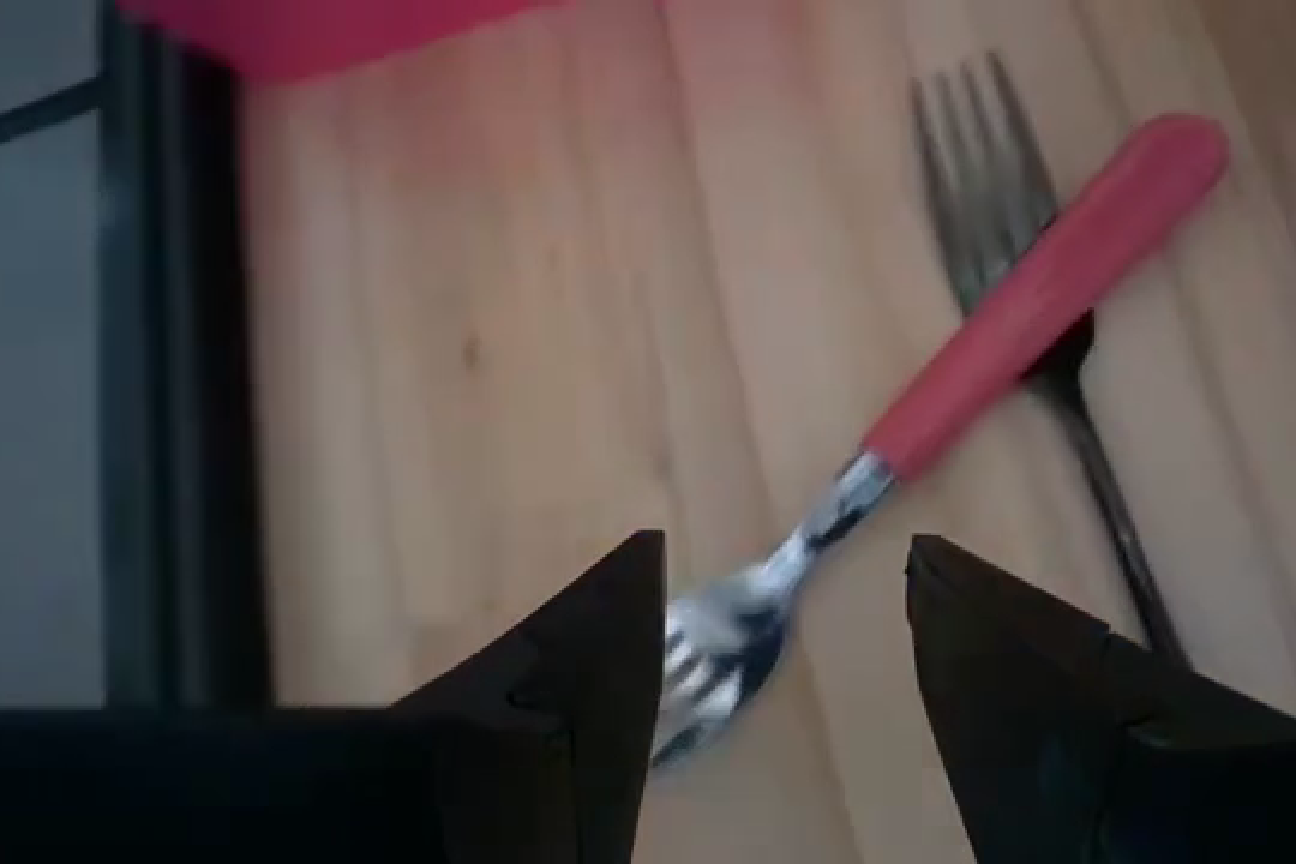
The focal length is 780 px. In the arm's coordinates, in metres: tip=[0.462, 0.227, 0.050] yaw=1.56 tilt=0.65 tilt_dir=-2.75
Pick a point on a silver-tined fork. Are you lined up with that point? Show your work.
Silver-tined fork: pixel (726, 620)
Where the gripper would land if lowered straight down: (862, 592)
Offset right in the picture ≈ -0.029 m
Offset up in the picture ≈ -0.005 m
Picture right, in the arm's axes = (cos(yaw), sin(yaw)) = (cos(1.56), sin(1.56)) = (0.011, 1.000)
Picture up, in the arm's axes = (-sin(yaw), cos(yaw)) = (-1.000, 0.011)
Move = offset right × picture right + offset up × picture up = -0.029 × (0.011, 1.000) + (-0.005) × (-1.000, 0.011) = (0.005, -0.029) m
New position = tip + move = (0.462, 0.227) + (0.005, -0.029) = (0.467, 0.198) m
Length of the move = √(0.005² + (-0.029)²) = 0.029 m
Lined up (within 0.02 m)? 0.029 ≥ 0.02, so no
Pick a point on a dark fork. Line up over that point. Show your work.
Dark fork: pixel (994, 205)
Where the gripper would land if lowered straight down: (862, 592)
Offset right in the picture ≈ 0.033 m
Offset up in the picture ≈ 0.082 m
Picture right, in the arm's axes = (cos(yaw), sin(yaw)) = (cos(1.56), sin(1.56)) = (0.011, 1.000)
Picture up, in the arm's axes = (-sin(yaw), cos(yaw)) = (-1.000, 0.011)
Move = offset right × picture right + offset up × picture up = 0.033 × (0.011, 1.000) + 0.082 × (-1.000, 0.011) = (-0.082, 0.034) m
New position = tip + move = (0.462, 0.227) + (-0.082, 0.034) = (0.380, 0.261) m
Length of the move = √((-0.082)² + 0.034²) = 0.089 m
Lined up already (within 0.02 m)? 0.089 ≥ 0.02, so no
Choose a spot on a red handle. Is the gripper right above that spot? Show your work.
Red handle: pixel (1117, 224)
Where the gripper would land if lowered straight down: (862, 592)
Offset right in the picture ≈ 0.056 m
Offset up in the picture ≈ 0.071 m
Picture right, in the arm's axes = (cos(yaw), sin(yaw)) = (cos(1.56), sin(1.56)) = (0.011, 1.000)
Picture up, in the arm's axes = (-sin(yaw), cos(yaw)) = (-1.000, 0.011)
Move = offset right × picture right + offset up × picture up = 0.056 × (0.011, 1.000) + 0.071 × (-1.000, 0.011) = (-0.070, 0.057) m
New position = tip + move = (0.462, 0.227) + (-0.070, 0.057) = (0.392, 0.284) m
Length of the move = √((-0.070)² + 0.057²) = 0.090 m
Lined up (within 0.02 m)? 0.090 ≥ 0.02, so no
